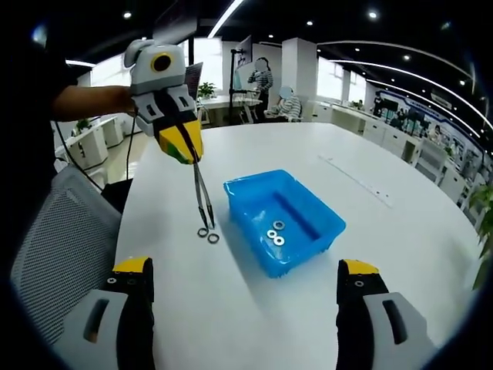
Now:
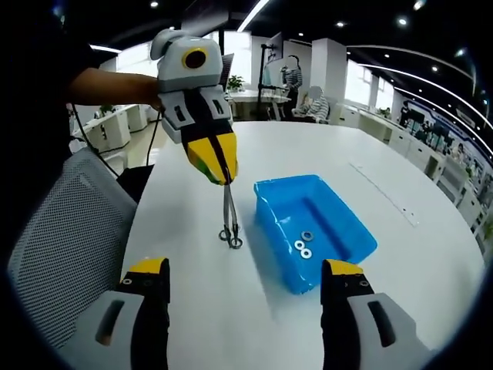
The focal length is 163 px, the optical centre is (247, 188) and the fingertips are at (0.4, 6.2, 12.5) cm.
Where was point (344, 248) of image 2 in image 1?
[315, 232]
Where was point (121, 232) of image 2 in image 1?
[109, 245]
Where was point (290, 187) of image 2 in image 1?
[259, 184]
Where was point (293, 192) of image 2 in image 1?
[262, 188]
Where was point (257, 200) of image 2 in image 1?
[229, 198]
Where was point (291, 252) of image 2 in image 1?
[264, 241]
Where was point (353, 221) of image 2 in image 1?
[320, 207]
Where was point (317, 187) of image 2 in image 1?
[285, 181]
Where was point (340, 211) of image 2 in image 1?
[307, 200]
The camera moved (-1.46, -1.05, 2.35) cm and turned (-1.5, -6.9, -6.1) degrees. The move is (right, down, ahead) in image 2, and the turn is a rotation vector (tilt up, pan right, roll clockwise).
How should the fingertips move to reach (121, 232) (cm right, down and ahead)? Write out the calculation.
Match in image 1: (109, 245)
Lens distortion: too large to triangulate
Depth: about 21.7 cm
Right of the camera: about -22.4 cm
Down from the camera: about 7.8 cm
From the fingertips = (right, down, depth) - fingertips = (-22.4, 7.8, 21.7) - (0.4, 6.2, 12.5) = (-22.8, 1.6, 9.2) cm
Between the fingers? no
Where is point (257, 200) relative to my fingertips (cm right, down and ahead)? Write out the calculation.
Match in image 1: (229, 198)
Lens distortion: small
With the camera's turn undone = (229, 198) rotated by (1.5, 6.9, 6.1) degrees = (248, 193)
Disparity in x = 248 - 257 = -9 px, too small to triangulate
Depth: about 23.8 cm
Right of the camera = (x - centre x) * depth / focal length = (257 - 247) * 23.8 / 163 = 1.5 cm
Down from the camera = (y - centre y) * depth / focal length = (200 - 188) * 23.8 / 163 = 1.8 cm
From the fingertips = (right, down, depth) - fingertips = (1.5, 1.8, 23.8) - (0.4, 6.2, 12.5) = (1.1, -4.4, 11.3) cm
Between the fingers? no
